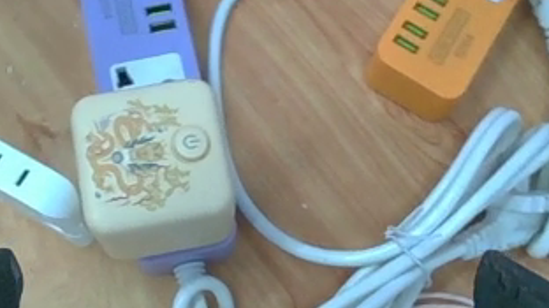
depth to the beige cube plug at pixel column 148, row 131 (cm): 28.7
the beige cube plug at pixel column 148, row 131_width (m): 0.055
